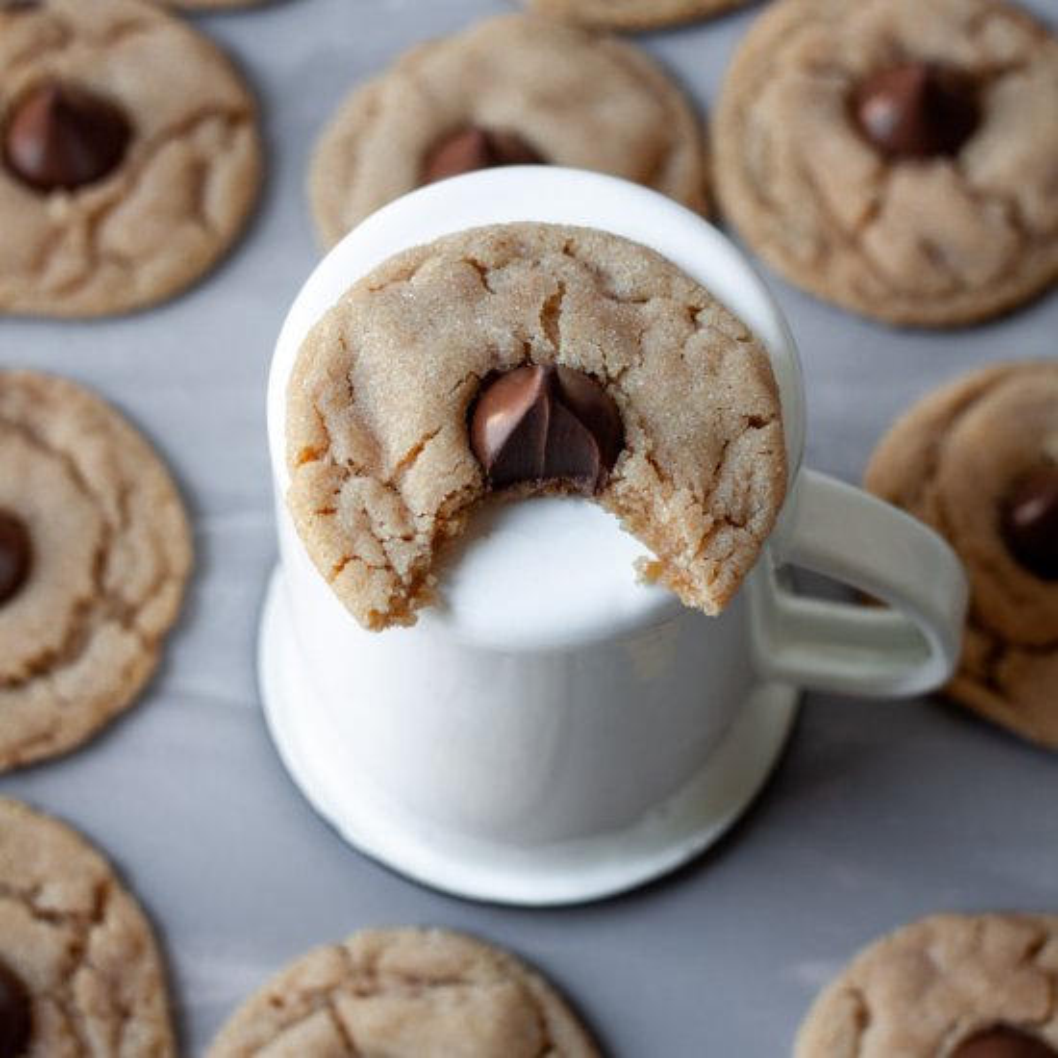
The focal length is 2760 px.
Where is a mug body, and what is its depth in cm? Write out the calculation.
Position in the image: (518, 712)
Endpoints: (299, 697), (726, 728)
Apparent size = sqrt((726 - 299)^2 + (728 - 697)^2) = 428 px
Real size: about 6.7 cm
Depth = focal length * real size / apparent size = 2760 * 6.7 / 428 = 43.2 cm
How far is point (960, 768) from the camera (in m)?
0.48
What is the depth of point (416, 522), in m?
0.40
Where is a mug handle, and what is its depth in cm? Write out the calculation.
Position in the image: (872, 570)
Endpoints: (793, 497), (922, 691)
Apparent size = sqrt((922 - 793)^2 + (691 - 497)^2) = 233 px
Real size: about 3.7 cm
Depth = focal length * real size / apparent size = 2760 * 3.7 / 233 = 43.8 cm
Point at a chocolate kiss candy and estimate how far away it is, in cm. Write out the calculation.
Position in the image: (547, 429)
Endpoints: (472, 420), (622, 437)
Apparent size = sqrt((622 - 472)^2 + (437 - 420)^2) = 151 px
Real size: about 2.2 cm
Depth = focal length * real size / apparent size = 2760 * 2.2 / 151 = 40.2 cm
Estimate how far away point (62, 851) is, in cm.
46.8
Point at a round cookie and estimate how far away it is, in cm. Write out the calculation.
Position in the image: (529, 324)
Endpoints: (287, 420), (776, 404)
Apparent size = sqrt((776 - 287)^2 + (420 - 404)^2) = 489 px
Real size: about 7.1 cm
Depth = focal length * real size / apparent size = 2760 * 7.1 / 489 = 40.1 cm
